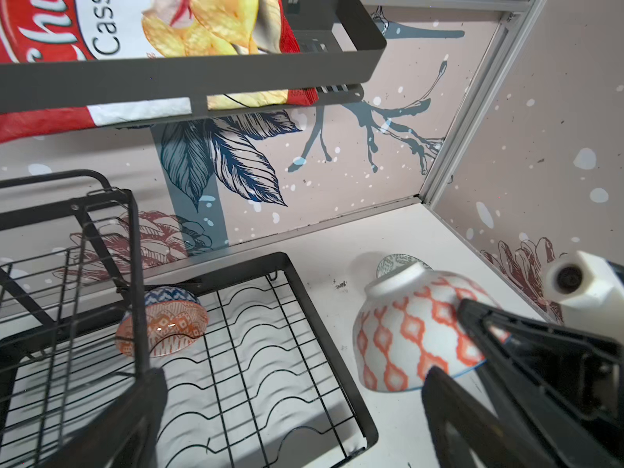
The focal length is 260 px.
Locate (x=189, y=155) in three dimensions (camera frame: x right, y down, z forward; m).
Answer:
(-0.206, -0.123, 0.425)

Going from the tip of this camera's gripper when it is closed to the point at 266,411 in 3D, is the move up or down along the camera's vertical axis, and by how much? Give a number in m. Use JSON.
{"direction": "down", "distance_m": 0.174}

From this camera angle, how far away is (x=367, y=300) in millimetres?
214

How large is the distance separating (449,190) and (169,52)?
2.369ft

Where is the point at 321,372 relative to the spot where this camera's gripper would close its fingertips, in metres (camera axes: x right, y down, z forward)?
(0.021, 0.143, 0.304)

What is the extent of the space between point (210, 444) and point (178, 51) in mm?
405

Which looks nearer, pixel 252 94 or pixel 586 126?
pixel 252 94

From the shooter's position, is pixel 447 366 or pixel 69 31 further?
pixel 69 31

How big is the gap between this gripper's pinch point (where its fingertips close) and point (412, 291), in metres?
0.118

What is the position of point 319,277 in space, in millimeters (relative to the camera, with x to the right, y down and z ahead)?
(12, 80, 532)

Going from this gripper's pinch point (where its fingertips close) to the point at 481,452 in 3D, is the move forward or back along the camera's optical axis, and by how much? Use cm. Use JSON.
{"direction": "back", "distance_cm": 2.5}

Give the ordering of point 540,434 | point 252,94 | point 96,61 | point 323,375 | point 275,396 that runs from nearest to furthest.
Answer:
point 540,434, point 96,61, point 252,94, point 275,396, point 323,375

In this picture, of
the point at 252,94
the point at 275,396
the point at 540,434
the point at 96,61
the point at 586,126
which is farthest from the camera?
the point at 586,126

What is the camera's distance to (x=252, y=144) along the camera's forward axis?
0.463 metres

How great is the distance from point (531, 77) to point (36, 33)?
2.350 ft

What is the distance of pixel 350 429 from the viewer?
0.368 m

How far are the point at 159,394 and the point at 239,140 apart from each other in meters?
0.420

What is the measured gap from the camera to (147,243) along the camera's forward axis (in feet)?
1.589

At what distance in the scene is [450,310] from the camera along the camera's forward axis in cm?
16.9

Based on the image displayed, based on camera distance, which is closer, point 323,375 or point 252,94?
point 252,94

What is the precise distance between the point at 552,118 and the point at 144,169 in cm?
72.1

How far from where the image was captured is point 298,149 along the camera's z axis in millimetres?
516

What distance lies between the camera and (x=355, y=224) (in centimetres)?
64.6

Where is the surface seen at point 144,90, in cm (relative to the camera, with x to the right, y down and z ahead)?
(-13.8, -11.0, 20.4)

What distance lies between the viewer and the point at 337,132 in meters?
0.530

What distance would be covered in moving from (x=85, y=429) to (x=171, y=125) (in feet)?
1.343

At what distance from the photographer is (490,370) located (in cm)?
15.8
